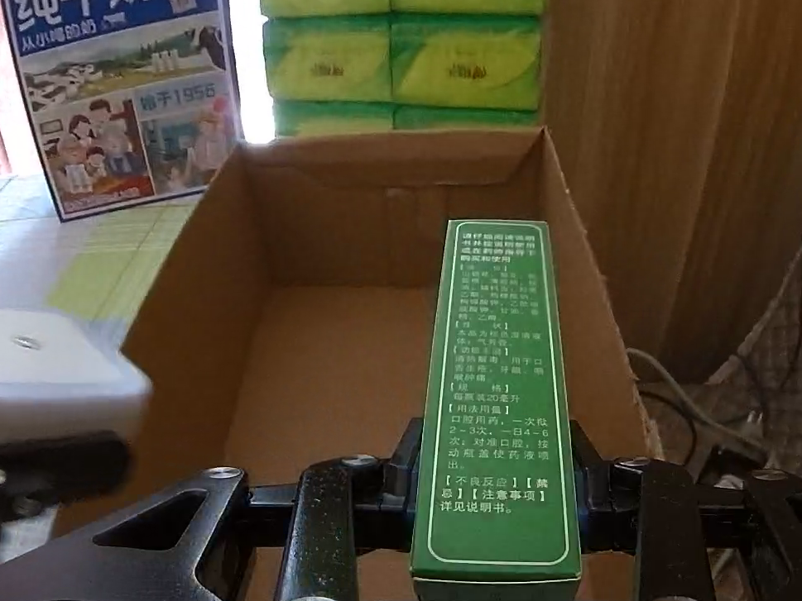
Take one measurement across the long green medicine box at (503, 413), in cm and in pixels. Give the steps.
Real size ≈ 2.7 cm
Opposite edges: (425, 413), (567, 413)
Size in pixels = 567 - 425 = 142 px
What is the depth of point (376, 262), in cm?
45.5
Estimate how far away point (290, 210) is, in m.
0.421
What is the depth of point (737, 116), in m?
0.705
